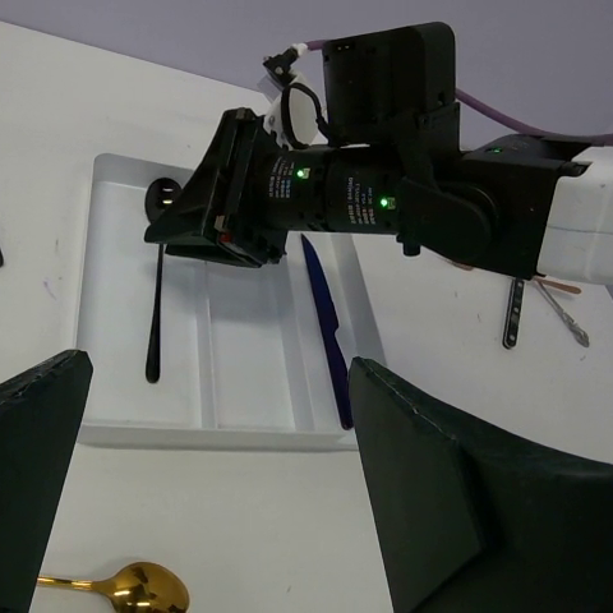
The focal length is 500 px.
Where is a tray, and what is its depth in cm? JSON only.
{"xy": [243, 383], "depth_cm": 41.7}
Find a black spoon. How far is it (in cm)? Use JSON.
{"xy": [164, 188], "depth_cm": 47.4}
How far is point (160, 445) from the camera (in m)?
0.37
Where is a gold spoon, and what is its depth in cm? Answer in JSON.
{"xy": [143, 588], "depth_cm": 30.9}
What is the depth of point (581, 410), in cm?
54.5
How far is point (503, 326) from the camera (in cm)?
57.8
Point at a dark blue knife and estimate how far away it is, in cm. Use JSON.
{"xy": [326, 309], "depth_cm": 49.1}
